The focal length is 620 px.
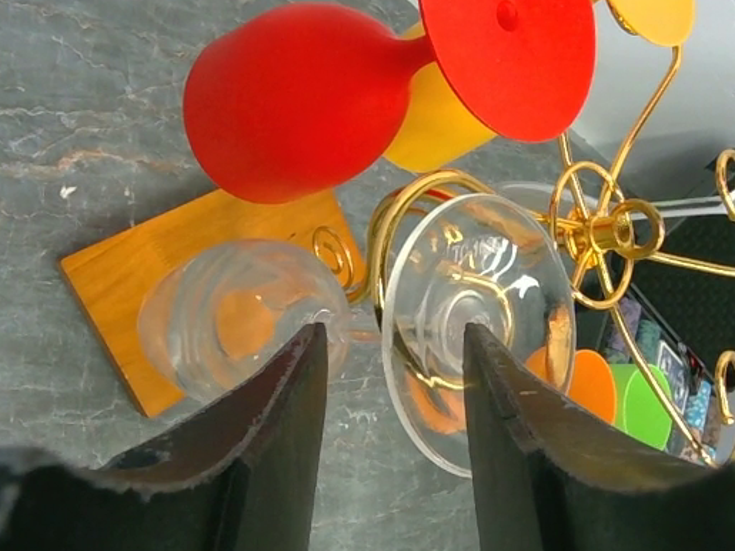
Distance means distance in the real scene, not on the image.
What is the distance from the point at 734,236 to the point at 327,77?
2.283ft

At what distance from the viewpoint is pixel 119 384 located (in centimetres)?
43.3

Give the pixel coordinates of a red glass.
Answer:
(306, 103)

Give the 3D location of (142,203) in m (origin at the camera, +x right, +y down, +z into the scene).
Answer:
(-0.160, -0.052, 0.448)

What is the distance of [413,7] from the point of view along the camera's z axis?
616 mm

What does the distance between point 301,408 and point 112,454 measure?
1.233 ft

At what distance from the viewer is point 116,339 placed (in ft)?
1.356

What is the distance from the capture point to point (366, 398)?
1.824ft

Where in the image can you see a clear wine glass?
[461,283]

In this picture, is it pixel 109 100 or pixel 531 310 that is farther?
pixel 109 100

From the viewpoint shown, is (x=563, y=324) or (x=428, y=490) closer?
(x=563, y=324)

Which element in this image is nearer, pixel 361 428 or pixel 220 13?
pixel 220 13

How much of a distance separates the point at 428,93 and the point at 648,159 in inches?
24.09

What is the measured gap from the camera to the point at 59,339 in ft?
1.355

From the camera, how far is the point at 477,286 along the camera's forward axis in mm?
156

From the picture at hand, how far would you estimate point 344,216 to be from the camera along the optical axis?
0.550 metres

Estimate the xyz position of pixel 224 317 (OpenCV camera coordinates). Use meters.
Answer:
(-0.049, 0.014, 0.218)

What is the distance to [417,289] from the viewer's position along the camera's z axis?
5.70 inches

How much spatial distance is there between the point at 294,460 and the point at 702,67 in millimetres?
695
